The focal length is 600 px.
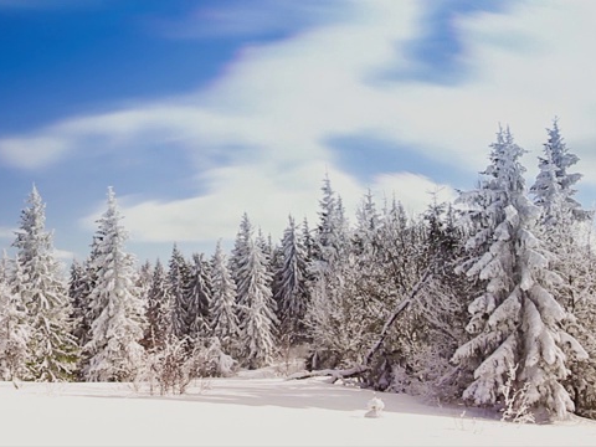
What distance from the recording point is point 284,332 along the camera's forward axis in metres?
58.2

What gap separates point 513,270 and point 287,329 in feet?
139

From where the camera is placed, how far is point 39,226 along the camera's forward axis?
120 feet

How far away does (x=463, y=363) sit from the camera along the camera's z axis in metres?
17.1

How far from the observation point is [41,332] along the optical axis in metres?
34.2

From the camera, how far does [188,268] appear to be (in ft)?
194

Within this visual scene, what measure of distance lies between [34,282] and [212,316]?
1944cm

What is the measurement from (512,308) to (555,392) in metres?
2.29

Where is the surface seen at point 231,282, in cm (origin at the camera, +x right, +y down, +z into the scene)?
(-583, 517, 5200)

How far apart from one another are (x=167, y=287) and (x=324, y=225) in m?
17.2

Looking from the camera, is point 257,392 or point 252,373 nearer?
point 257,392

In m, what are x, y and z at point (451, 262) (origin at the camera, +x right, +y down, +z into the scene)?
(5.16, 1.32, 20.46)

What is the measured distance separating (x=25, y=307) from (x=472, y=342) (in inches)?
1009

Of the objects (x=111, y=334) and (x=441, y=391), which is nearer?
(x=441, y=391)

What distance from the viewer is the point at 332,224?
174 ft

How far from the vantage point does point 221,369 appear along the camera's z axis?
43.0 m

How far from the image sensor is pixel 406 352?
2104 cm

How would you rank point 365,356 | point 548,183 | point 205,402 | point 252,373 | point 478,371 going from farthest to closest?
1. point 252,373
2. point 548,183
3. point 365,356
4. point 478,371
5. point 205,402

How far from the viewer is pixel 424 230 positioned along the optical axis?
23.7 meters

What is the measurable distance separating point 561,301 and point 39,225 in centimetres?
3053

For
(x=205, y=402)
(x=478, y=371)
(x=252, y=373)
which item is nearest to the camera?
(x=205, y=402)

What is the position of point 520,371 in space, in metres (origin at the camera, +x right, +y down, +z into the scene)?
(5.83, 3.89, 16.01)

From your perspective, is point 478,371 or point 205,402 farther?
point 478,371
